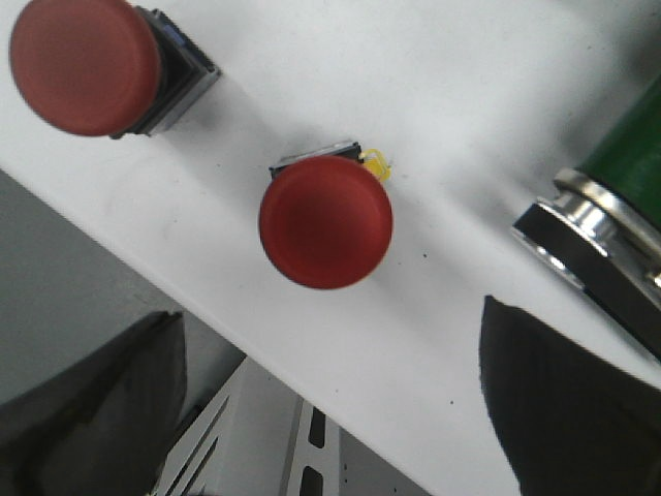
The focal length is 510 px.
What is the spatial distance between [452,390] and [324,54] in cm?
16.0

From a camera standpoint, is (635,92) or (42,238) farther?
(42,238)

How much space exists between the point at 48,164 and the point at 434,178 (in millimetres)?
160

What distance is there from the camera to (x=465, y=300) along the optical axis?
8.92 inches

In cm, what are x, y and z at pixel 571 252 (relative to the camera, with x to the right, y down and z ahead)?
(7.0, 0.8, 14.8)

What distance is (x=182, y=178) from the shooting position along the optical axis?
213mm

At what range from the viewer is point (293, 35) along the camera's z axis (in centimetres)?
20.3

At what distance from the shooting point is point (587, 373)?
81 mm

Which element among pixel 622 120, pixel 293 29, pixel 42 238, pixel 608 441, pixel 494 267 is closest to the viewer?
pixel 608 441

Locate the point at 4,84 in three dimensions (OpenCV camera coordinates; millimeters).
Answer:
(-130, -56, 203)

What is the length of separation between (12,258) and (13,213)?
9.6 centimetres

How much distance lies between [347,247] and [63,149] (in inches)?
5.39

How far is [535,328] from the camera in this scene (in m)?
0.099

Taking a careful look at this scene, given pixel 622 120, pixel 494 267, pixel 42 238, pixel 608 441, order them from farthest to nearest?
pixel 42 238 > pixel 494 267 > pixel 622 120 > pixel 608 441

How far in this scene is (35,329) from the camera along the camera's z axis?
108.0cm

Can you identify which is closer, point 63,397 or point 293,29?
point 63,397

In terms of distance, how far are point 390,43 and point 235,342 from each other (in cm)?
14.5

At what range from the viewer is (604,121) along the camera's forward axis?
209 millimetres

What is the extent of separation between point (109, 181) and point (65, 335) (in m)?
1.024

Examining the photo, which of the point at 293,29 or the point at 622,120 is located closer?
the point at 622,120

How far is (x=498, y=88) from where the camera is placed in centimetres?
20.7

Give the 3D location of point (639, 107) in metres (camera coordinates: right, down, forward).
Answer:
(0.090, -0.034, 0.149)

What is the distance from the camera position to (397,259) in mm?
222
